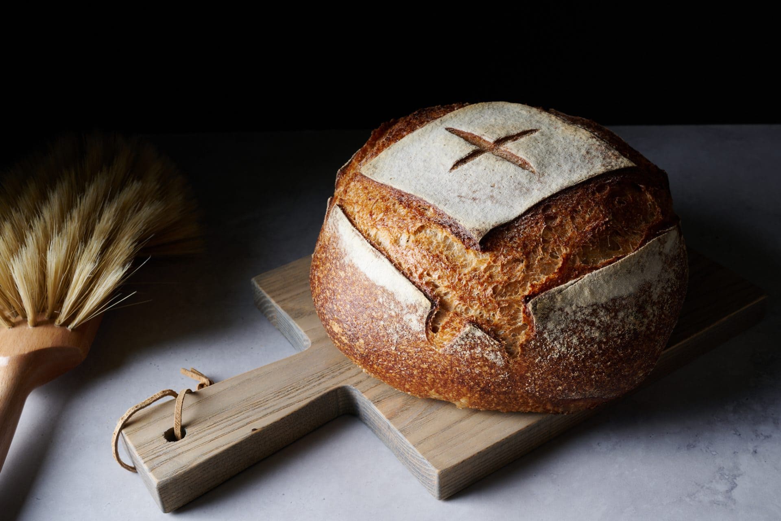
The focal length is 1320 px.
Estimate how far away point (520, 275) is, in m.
0.720
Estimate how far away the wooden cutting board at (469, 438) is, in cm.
73.8
